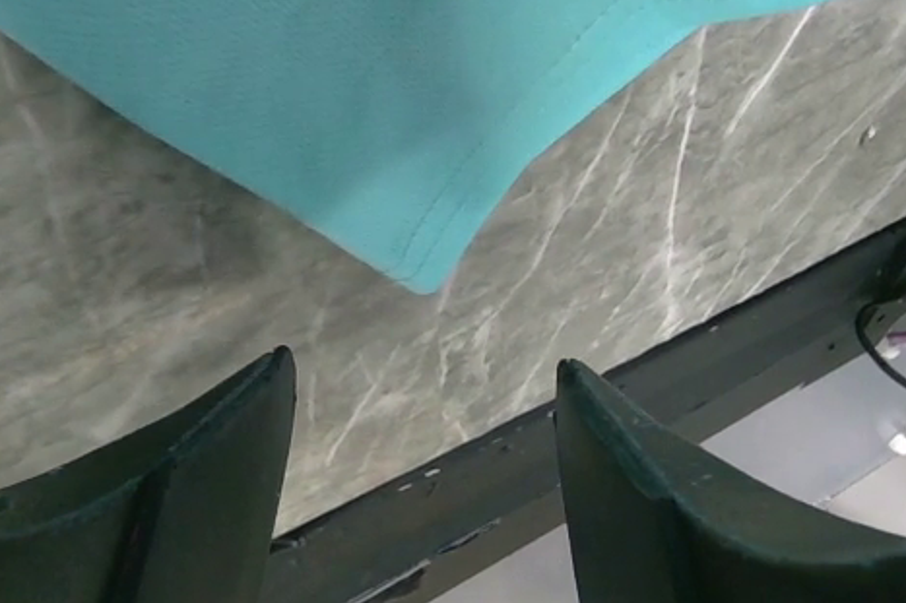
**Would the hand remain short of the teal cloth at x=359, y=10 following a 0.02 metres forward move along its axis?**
Yes.

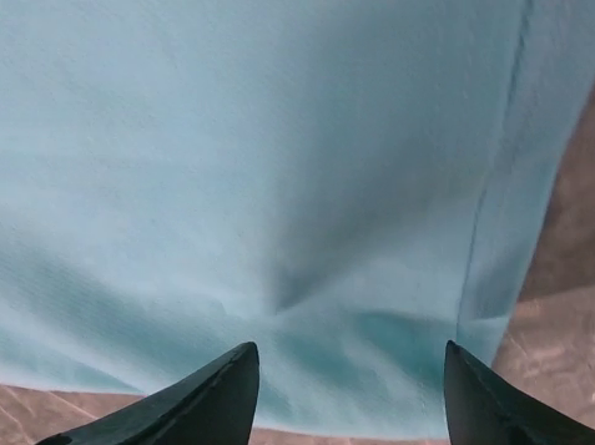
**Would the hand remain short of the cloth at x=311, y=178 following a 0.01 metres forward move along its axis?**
Yes.

